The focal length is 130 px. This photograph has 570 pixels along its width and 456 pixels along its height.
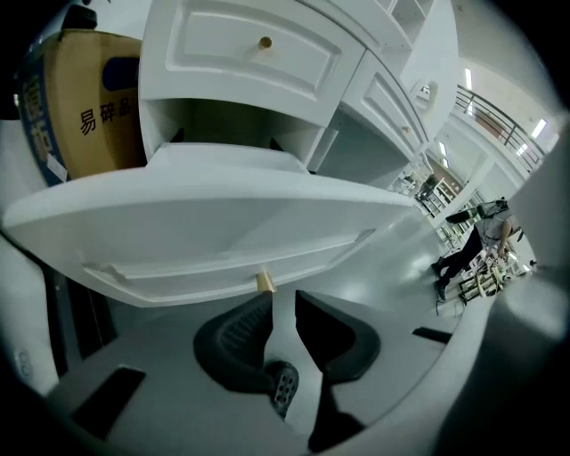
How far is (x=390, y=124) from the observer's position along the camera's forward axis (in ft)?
0.98

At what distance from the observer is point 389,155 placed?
550mm

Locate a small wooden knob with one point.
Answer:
[264,283]

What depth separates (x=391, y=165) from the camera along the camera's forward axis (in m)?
0.59

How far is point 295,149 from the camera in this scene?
32.4cm

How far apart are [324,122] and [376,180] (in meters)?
0.63

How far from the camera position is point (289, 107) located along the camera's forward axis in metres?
0.21

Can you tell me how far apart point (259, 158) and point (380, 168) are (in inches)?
28.87

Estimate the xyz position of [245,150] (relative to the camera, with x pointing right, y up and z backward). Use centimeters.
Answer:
(-8.9, 17.2, -27.6)

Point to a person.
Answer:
[472,249]

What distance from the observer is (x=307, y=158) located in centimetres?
33.2

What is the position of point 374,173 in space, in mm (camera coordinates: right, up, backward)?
(539, 322, -691)

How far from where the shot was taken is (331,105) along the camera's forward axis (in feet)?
0.75

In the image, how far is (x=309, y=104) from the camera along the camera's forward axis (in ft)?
0.72
